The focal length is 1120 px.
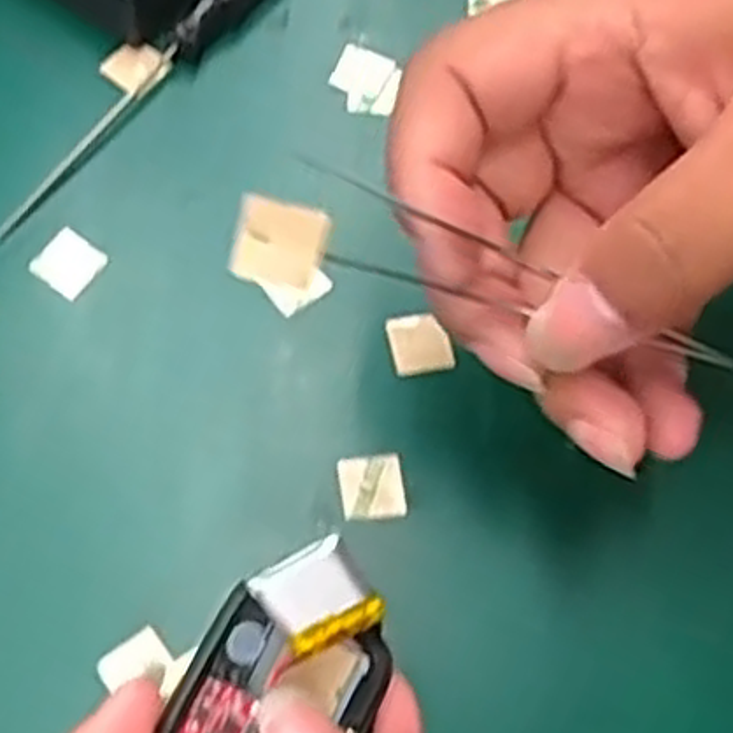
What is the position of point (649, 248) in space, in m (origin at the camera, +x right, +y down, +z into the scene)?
(0.051, -0.022, 0.209)

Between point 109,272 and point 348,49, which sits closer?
point 109,272

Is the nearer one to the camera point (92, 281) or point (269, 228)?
point (269, 228)

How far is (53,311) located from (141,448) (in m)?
0.044

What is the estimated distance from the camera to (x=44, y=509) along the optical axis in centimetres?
27.1

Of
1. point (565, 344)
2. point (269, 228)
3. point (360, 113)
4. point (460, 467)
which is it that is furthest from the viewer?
point (360, 113)

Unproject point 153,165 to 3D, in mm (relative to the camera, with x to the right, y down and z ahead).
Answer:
(-59, -55, 306)

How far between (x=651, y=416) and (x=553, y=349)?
0.029 m

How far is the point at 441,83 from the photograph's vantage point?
8.75 inches

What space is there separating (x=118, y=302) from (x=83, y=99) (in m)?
0.064

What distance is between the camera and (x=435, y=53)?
22.7 centimetres

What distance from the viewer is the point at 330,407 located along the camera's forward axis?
0.287 m

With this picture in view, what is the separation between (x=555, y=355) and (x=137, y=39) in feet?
0.541

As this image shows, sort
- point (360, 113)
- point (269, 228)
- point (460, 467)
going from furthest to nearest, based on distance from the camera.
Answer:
point (360, 113) → point (460, 467) → point (269, 228)

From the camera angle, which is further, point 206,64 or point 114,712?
point 206,64

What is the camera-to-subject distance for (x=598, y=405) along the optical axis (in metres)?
0.234

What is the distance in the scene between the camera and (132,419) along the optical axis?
0.283 m

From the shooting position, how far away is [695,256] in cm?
20.6

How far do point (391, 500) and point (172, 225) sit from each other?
0.313 feet

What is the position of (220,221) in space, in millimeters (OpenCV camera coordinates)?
(-40, -39, 301)

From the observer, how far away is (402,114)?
8.92 inches

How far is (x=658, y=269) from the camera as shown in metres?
0.209

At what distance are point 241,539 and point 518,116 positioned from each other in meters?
0.118
